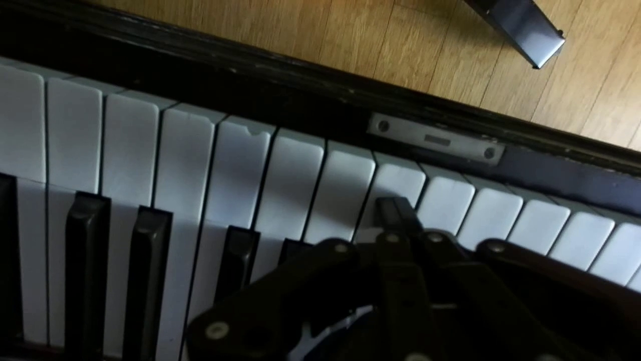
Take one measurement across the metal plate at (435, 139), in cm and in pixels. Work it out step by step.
Actual size ≈ 6.8 cm
Edges: (369, 122), (501, 155)
Apparent size = √((501 − 369)² + (155 − 122)²) = 136 px
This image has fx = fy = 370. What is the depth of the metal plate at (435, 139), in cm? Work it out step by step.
Distance = focal length × actual size ÷ apparent size = 370 × 6.8 ÷ 136 = 18.5 cm
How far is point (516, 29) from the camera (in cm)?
71.3
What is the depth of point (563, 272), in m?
0.107
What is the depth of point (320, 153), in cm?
16.0
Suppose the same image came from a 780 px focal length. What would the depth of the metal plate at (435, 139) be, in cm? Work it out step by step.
Distance = focal length × actual size ÷ apparent size = 780 × 6.8 ÷ 136 = 39.0 cm
